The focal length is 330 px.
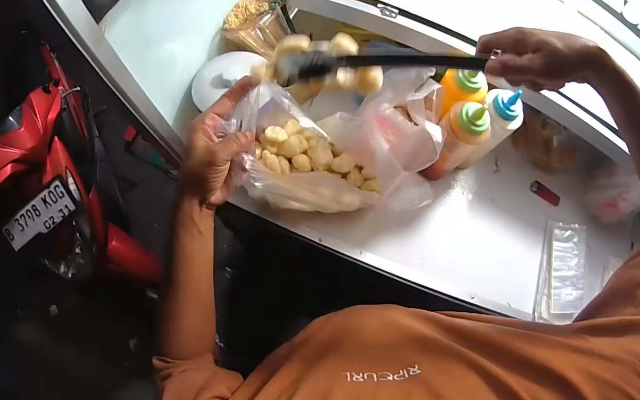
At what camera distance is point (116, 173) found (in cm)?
143.0

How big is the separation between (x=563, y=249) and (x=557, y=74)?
17.20 inches

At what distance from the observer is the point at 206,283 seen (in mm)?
362

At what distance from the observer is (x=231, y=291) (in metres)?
1.653

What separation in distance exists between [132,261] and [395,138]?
3.588 ft

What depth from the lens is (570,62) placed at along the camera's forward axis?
21.6cm

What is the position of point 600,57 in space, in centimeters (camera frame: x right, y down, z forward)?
(25.7, -12.8, 19.5)

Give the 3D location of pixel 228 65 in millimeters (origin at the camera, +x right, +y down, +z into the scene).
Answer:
(-135, -195, 436)

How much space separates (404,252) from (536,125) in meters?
0.383

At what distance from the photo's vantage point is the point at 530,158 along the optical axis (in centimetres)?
57.6

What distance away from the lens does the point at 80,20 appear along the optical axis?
0.183m

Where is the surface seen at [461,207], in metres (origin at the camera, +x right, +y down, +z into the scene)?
(0.258, 0.014, 0.557)

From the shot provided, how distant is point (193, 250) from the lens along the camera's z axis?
0.335 meters

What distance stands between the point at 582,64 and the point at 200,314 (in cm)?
48.3

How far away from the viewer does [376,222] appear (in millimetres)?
535

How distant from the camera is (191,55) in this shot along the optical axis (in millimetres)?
418

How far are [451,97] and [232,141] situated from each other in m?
0.304
